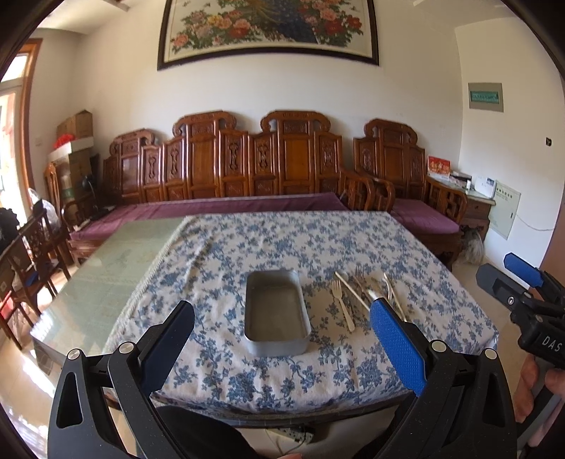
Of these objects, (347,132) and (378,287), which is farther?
(347,132)

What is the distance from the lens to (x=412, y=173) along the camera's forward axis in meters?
1.564

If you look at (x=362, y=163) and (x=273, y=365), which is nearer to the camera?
(x=273, y=365)

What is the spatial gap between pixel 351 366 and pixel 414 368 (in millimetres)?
346

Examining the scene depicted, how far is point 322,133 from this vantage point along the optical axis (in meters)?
1.479

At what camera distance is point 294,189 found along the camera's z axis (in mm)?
1595

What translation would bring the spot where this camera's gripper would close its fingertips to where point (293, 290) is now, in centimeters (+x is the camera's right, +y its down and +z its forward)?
(2.8, 9.1, 40.8)

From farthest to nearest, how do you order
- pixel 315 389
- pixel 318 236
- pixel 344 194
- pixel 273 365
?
1. pixel 344 194
2. pixel 318 236
3. pixel 273 365
4. pixel 315 389

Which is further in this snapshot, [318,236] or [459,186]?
[459,186]

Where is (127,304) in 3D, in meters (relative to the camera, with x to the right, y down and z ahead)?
(-0.418, 0.172, 0.460)

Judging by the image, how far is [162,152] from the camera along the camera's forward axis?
1465mm

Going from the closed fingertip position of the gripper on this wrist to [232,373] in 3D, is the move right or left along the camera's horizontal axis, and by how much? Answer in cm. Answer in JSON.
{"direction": "left", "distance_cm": 9.0}

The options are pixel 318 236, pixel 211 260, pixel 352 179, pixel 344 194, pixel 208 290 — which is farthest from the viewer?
pixel 344 194

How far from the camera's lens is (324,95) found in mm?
1388

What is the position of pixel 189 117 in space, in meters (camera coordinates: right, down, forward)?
(-0.721, -0.959, 1.381)

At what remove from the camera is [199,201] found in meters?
1.524

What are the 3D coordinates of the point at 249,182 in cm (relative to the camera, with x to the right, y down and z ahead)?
(-24.6, -43.1, 156.4)

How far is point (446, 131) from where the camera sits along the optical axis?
4.806ft

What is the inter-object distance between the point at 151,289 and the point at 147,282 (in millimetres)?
43

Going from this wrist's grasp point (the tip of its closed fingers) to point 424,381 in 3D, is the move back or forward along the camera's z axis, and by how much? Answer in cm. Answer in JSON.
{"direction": "back", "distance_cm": 7.6}

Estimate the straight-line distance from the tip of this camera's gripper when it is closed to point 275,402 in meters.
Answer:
0.286

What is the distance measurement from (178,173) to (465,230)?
239.9 centimetres

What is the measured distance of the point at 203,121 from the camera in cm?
140.8

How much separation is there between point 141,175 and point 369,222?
1747mm

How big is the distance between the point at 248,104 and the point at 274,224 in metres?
1.127

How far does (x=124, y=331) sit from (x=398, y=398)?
2.081 feet

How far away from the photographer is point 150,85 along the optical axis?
1.228m
